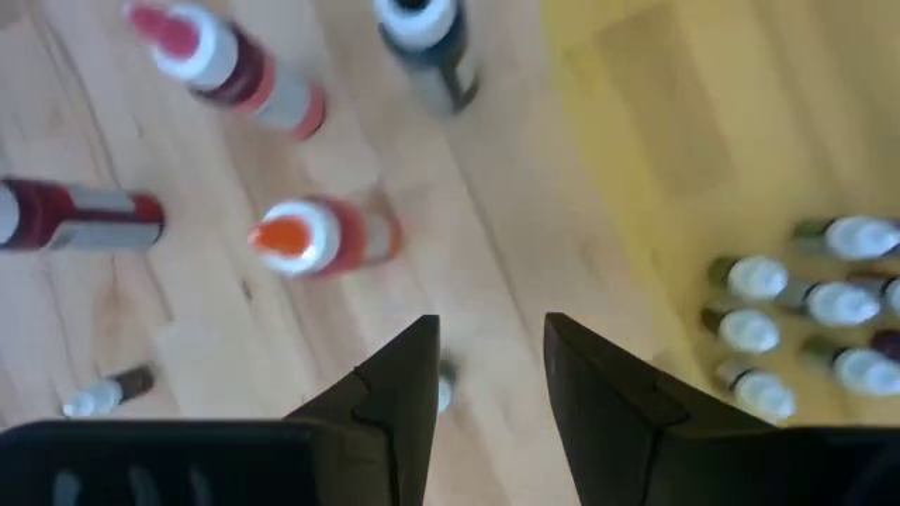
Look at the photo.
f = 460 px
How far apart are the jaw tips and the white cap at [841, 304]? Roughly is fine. Looks like 18 cm.
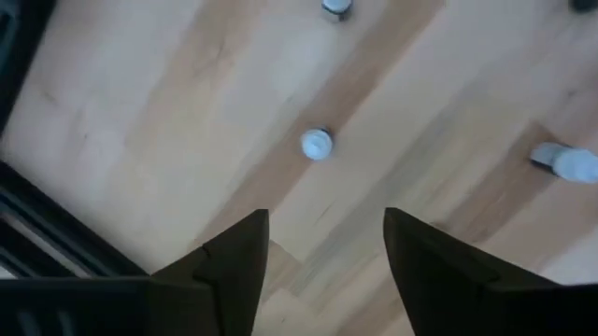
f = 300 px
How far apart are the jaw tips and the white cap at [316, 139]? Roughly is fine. Looks like 9 cm.
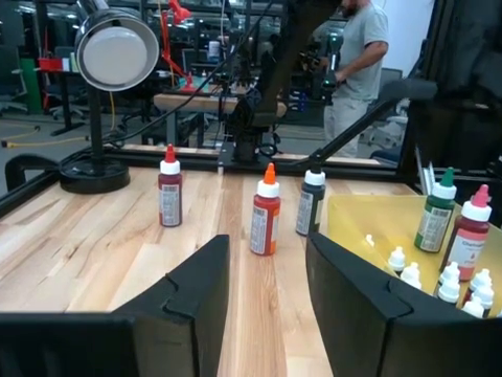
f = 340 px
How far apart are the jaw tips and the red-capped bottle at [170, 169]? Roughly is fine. Looks like 39 cm.
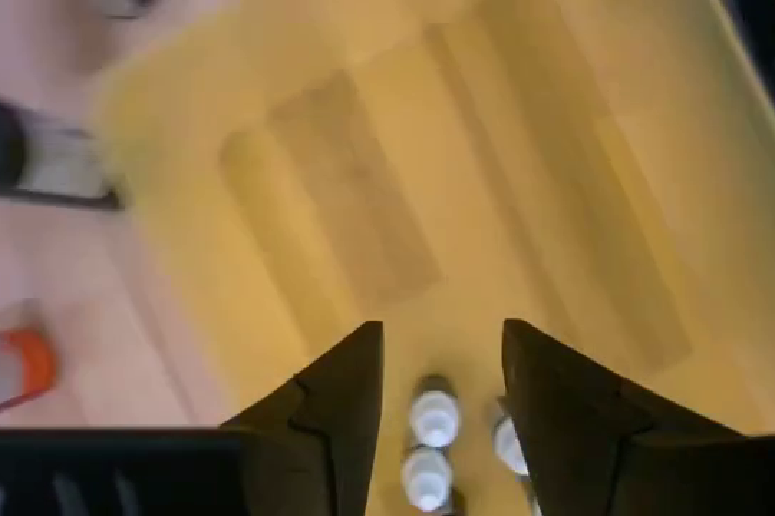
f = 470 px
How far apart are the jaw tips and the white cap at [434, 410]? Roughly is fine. Looks like 7 cm.
